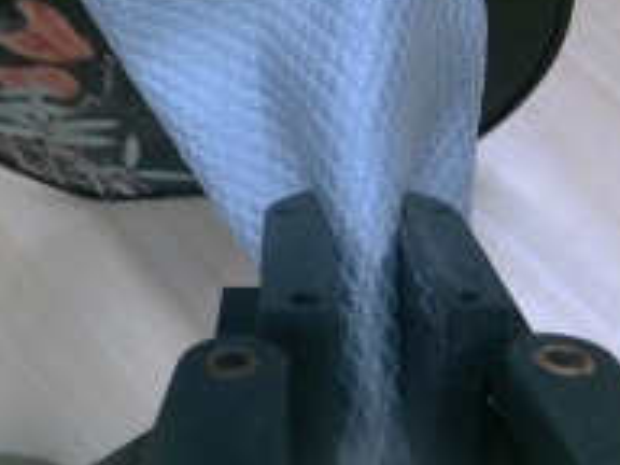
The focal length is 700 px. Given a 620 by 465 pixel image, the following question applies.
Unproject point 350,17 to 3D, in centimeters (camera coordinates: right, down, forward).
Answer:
(0.6, -3.0, 9.7)

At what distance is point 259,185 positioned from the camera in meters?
0.110

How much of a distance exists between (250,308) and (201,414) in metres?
0.025

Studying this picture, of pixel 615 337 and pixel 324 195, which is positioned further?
pixel 615 337

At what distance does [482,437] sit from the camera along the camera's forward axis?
7.9cm

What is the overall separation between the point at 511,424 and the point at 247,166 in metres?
0.059

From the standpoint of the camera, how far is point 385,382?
0.307 feet

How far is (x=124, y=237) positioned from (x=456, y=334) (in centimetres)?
18.7

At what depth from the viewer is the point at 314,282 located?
8.1 centimetres

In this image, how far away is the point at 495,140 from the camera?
23.8 centimetres

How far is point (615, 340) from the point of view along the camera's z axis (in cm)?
22.0

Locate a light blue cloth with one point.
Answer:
(289,17)

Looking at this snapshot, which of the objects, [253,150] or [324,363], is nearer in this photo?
[324,363]

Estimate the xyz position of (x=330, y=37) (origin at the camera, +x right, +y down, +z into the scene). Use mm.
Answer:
(3, -28, 98)

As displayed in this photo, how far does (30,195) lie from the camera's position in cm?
25.2

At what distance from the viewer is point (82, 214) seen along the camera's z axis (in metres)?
0.248

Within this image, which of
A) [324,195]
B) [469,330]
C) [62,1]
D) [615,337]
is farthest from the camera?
[615,337]

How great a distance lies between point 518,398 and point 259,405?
0.025 meters
